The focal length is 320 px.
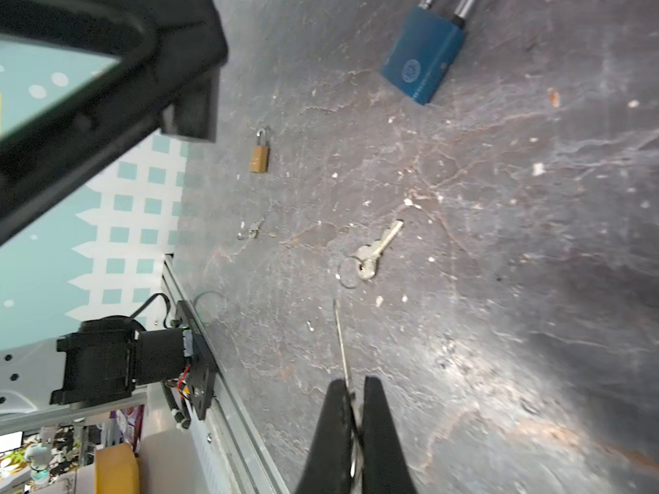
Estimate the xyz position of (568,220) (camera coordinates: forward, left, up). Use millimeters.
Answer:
(104, -84, 9)

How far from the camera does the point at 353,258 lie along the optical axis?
0.650ft

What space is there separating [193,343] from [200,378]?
5.1 cm

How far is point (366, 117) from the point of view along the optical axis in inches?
7.71

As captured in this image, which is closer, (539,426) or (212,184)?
(539,426)

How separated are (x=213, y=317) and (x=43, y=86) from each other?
49.1 cm

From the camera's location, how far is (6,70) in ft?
1.75

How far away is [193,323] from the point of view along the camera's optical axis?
48.7 centimetres

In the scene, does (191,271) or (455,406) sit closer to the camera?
(455,406)

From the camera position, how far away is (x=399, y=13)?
0.571 ft

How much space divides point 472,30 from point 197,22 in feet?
0.42

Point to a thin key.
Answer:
[342,338]

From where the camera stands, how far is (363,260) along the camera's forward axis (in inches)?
7.55

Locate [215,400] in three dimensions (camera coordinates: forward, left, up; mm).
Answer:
(402, 131, -166)

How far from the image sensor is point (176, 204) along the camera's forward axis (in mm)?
714

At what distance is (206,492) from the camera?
39.9cm

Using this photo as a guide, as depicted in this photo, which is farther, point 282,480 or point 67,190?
point 282,480

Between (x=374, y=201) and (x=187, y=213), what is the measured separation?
1.598ft
